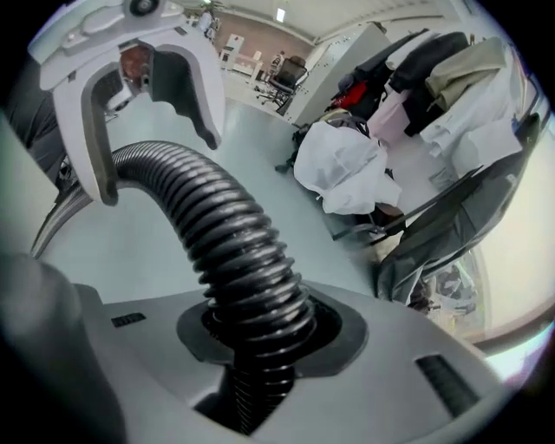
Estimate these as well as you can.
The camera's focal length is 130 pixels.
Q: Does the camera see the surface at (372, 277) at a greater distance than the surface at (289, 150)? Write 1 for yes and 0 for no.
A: 0
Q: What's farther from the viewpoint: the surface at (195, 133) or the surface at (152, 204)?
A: the surface at (195, 133)
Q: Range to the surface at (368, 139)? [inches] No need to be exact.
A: 20 in
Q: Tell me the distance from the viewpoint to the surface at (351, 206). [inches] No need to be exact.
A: 23 in
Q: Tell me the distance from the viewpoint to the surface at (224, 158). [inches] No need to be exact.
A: 21 in
